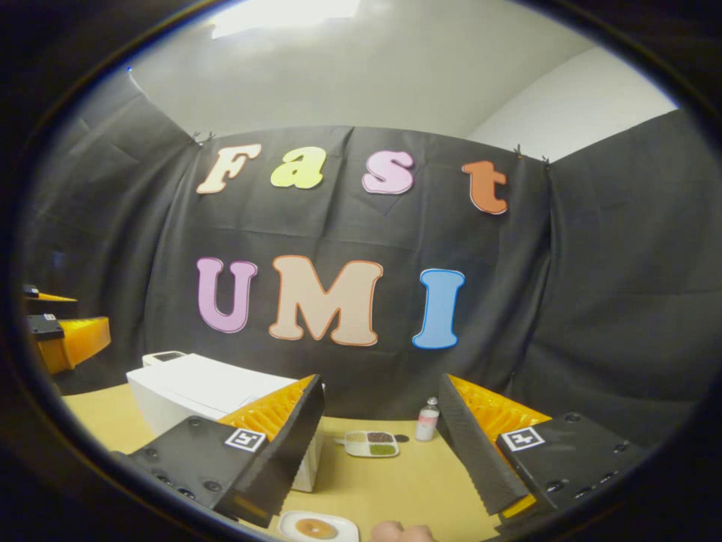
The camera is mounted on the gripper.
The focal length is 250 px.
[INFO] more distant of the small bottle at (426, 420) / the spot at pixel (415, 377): the spot at pixel (415, 377)
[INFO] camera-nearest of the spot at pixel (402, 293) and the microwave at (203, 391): the microwave at (203, 391)
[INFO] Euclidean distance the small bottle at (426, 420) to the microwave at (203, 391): 643 mm
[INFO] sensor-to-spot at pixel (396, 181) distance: 896 mm
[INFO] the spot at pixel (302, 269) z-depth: 829 mm
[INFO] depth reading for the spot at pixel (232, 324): 790 mm
